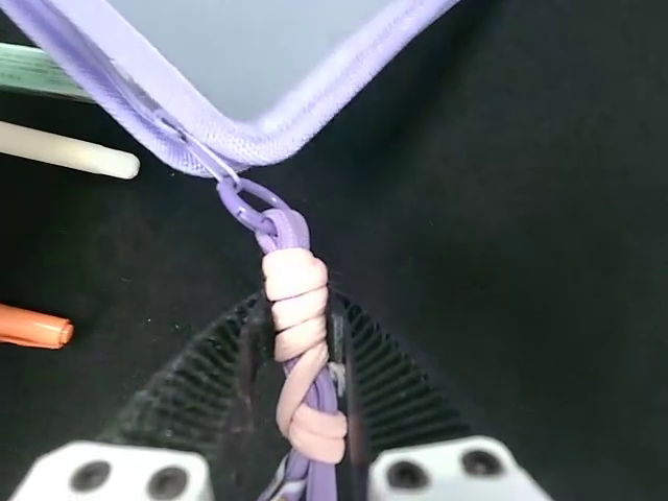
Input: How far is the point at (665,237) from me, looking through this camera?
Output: 25.0 cm.
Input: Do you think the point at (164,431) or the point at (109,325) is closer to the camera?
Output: The point at (164,431).
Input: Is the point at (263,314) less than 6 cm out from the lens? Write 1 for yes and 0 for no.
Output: 0
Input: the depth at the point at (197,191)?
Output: 21.5 cm.
